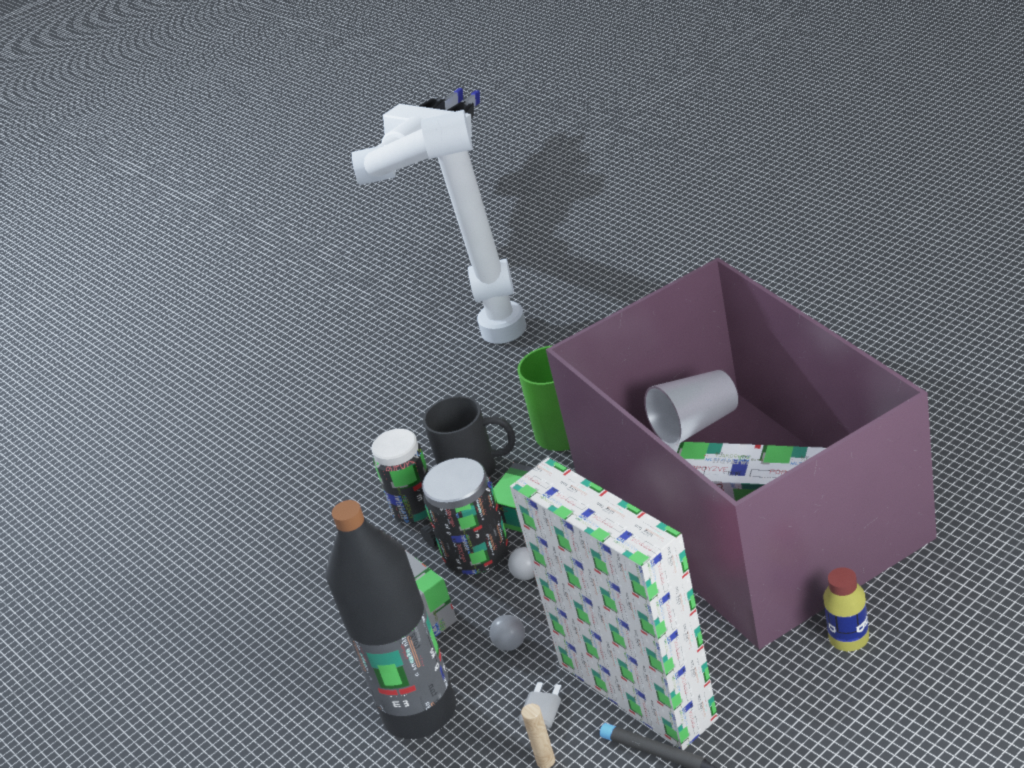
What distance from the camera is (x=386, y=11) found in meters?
3.366

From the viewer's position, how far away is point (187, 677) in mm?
1938

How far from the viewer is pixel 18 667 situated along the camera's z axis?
2.015 meters

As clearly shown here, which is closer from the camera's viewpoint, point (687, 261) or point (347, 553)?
point (347, 553)

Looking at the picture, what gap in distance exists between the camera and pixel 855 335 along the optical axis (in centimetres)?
218.8

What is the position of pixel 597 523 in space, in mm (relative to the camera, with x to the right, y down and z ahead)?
(85, 139, 1590)

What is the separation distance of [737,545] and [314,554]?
0.619m

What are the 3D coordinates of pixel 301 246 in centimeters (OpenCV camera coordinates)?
(-35.3, -23.1, 268.2)

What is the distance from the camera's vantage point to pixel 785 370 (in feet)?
6.515

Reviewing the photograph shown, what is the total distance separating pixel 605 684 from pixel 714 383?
414mm

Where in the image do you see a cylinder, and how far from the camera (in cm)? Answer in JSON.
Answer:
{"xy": [538, 735], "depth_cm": 168.5}

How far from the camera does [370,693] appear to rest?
185.6 centimetres

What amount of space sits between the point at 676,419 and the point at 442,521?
1.057 ft

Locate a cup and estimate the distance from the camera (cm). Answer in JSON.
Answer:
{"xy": [689, 405], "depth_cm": 193.2}

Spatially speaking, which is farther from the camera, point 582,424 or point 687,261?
point 687,261

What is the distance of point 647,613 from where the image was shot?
1.579 meters

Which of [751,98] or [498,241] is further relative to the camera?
[751,98]

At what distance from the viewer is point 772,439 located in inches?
80.79

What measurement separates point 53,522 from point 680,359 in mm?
903
